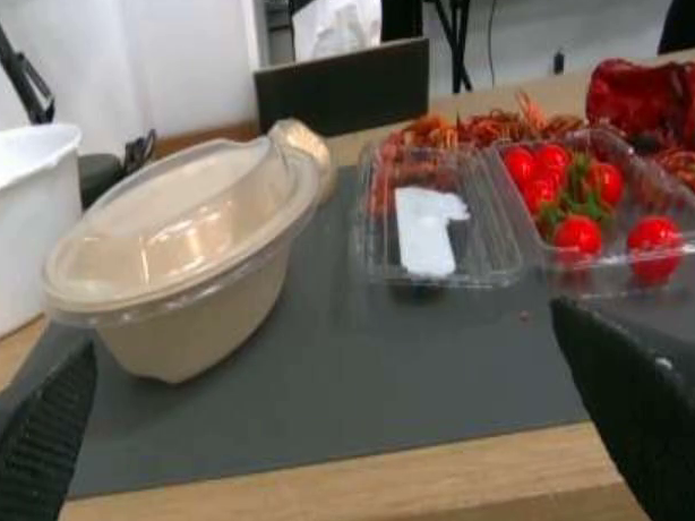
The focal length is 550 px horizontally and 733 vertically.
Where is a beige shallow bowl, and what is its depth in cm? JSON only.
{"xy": [171, 264], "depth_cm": 28.4}
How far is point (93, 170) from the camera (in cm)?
69.4
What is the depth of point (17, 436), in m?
0.089
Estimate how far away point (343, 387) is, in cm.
29.4
